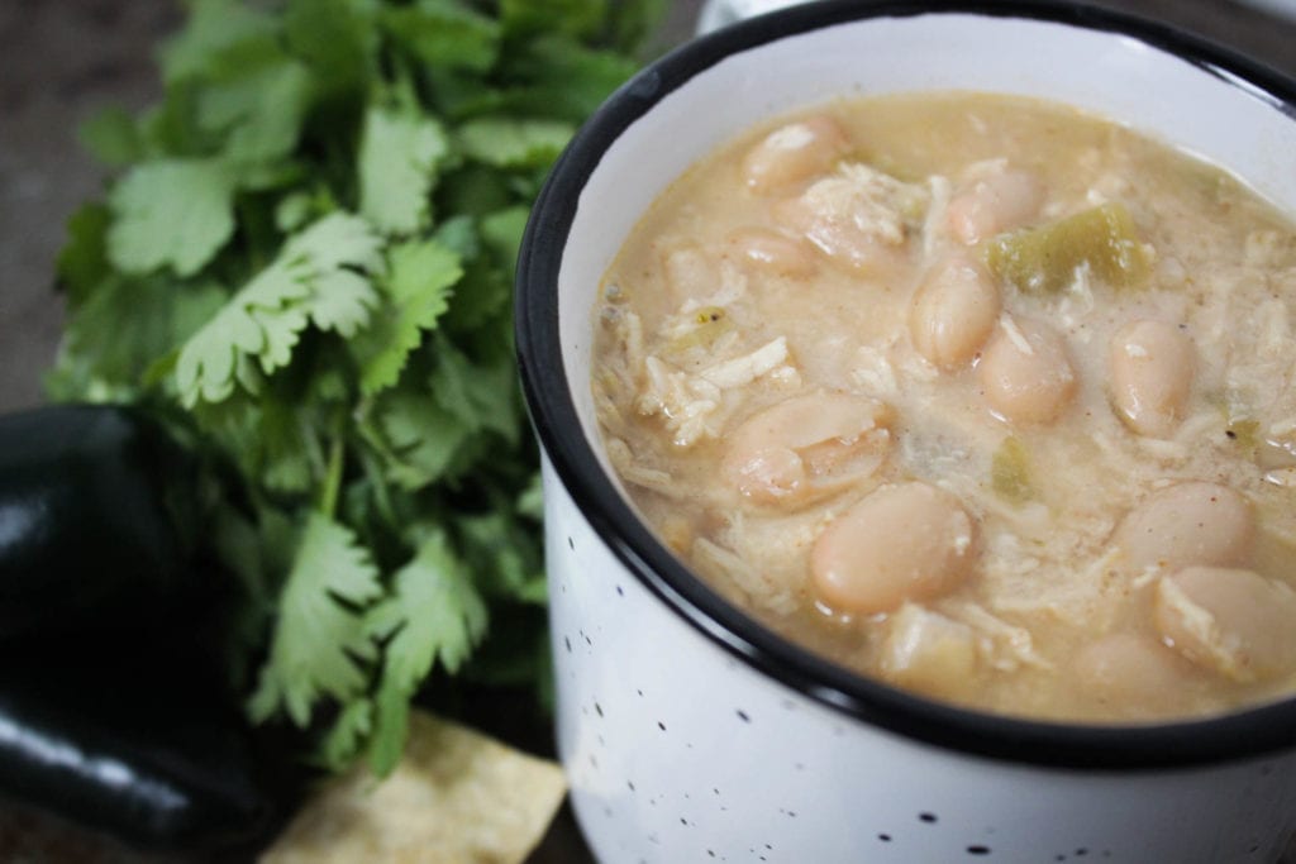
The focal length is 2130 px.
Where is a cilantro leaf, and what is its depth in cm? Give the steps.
Position in the image: (420, 634)
Endpoints: (376, 773), (448, 540)
Span in the image = sqrt((448 - 376)^2 + (773 - 540)^2) = 244 px
Real span: about 2.7 cm
Depth = focal length * real span / span in the image = 2130 * 2.7 / 244 = 23.6 cm
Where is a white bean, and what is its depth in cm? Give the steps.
Position in the image: (808, 447)
Endpoints: (723, 473), (889, 423)
Span in the image = sqrt((889 - 723)^2 + (473 - 423)^2) = 173 px
Real span: about 1.6 cm
Depth = focal length * real span / span in the image = 2130 * 1.6 / 173 = 19.7 cm
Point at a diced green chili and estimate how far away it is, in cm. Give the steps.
Position in the image: (1072, 252)
Endpoints: (986, 262), (1142, 244)
Span in the image = sqrt((1142 - 986)^2 + (262 - 244)^2) = 157 px
Real span: about 1.5 cm
Depth = focal length * real span / span in the image = 2130 * 1.5 / 157 = 20.4 cm
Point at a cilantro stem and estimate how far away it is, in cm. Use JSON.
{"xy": [332, 477], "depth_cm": 24.3}
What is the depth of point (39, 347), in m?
0.278
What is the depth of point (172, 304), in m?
0.258
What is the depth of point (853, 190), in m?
0.211
